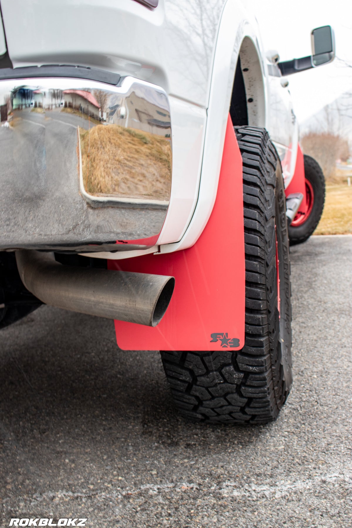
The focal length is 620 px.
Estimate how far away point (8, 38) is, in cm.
127.6
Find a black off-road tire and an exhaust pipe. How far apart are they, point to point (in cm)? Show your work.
Black off-road tire: at (264, 329), depth ≈ 182.9 cm
Exhaust pipe: at (96, 289), depth ≈ 164.3 cm
Difference in the image plane ≈ 48.7 cm
Depth difference = 182.9 - 164.3 = 18.6 cm
Straight-line distance = sqrt(difference in the image plane^2 + depth difference^2) = sqrt(48.7^2 + 18.6^2) = 52.1 cm
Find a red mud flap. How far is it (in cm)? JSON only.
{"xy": [201, 276], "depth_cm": 177.8}
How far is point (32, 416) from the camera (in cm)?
217.1
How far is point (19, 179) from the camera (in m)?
1.286
